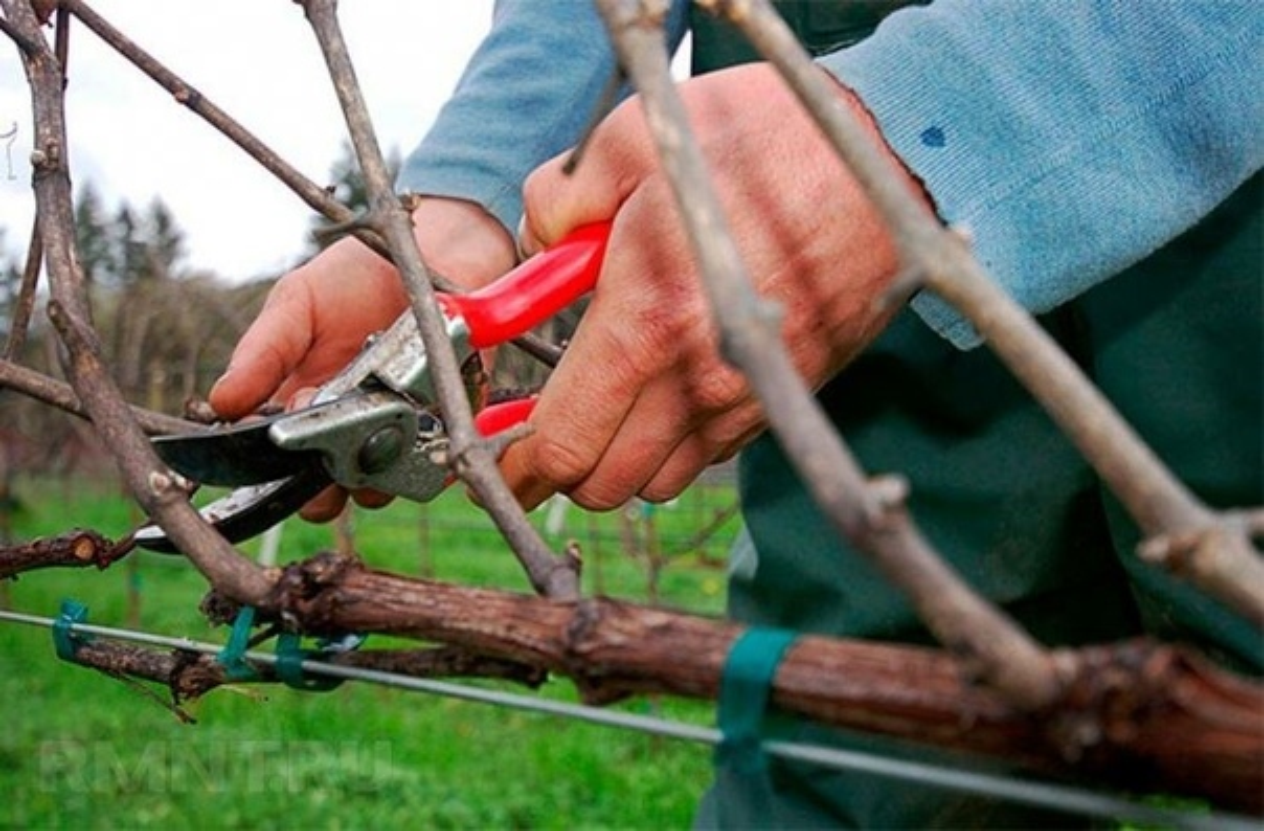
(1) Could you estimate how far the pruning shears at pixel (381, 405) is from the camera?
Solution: 604 millimeters
